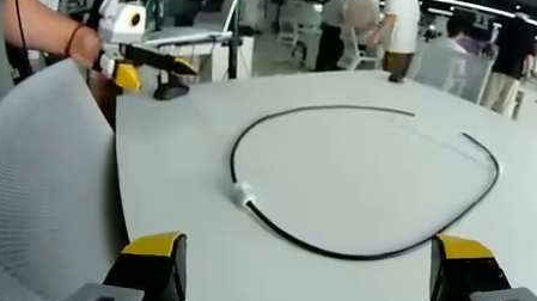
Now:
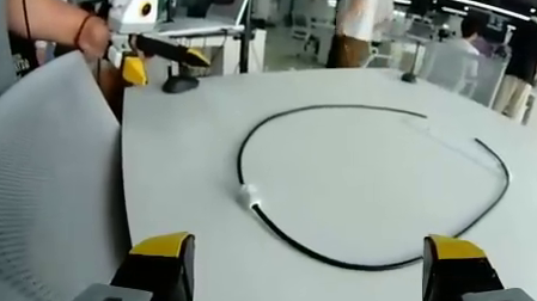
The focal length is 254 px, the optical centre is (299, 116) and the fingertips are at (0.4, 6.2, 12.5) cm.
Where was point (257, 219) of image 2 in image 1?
[252, 215]
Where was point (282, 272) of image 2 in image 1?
[279, 265]
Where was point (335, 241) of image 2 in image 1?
[329, 234]
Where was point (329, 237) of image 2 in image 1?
[326, 232]
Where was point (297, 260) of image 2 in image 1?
[293, 254]
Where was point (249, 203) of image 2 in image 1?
[243, 200]
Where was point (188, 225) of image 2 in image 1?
[182, 224]
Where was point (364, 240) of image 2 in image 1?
[358, 232]
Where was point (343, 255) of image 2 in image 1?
[339, 246]
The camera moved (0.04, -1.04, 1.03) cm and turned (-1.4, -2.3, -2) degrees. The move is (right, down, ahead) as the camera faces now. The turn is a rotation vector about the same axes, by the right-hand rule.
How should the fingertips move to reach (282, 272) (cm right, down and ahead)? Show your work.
Same point in image 1: (279, 265)
Lens distortion: too large to triangulate
Depth ≈ 19.8 cm
Right of the camera ≈ -1.5 cm
Down from the camera ≈ 14.1 cm
From the fingertips = (right, down, depth) - fingertips = (-1.5, 14.1, 19.8) - (0.4, 6.2, 12.5) = (-1.9, 7.9, 7.3) cm
Between the fingers? no
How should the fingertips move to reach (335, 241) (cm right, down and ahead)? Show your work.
Same point in image 1: (329, 234)
Lens distortion: too large to triangulate
Depth ≈ 24.0 cm
Right of the camera ≈ 3.7 cm
Down from the camera ≈ 13.0 cm
From the fingertips = (right, down, depth) - fingertips = (3.7, 13.0, 24.0) - (0.4, 6.2, 12.5) = (3.3, 6.8, 11.5) cm
Between the fingers? no
